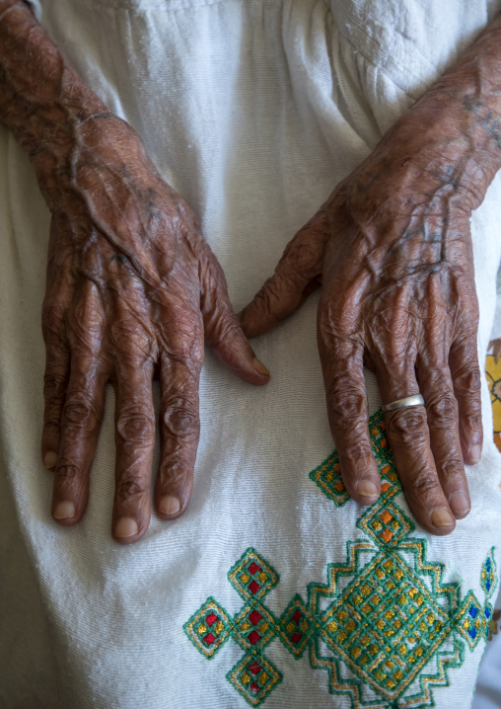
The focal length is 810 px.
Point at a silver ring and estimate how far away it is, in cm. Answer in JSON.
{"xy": [404, 403], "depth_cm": 37.7}
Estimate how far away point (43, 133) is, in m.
0.443
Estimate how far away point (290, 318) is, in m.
0.419
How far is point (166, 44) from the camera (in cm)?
43.2
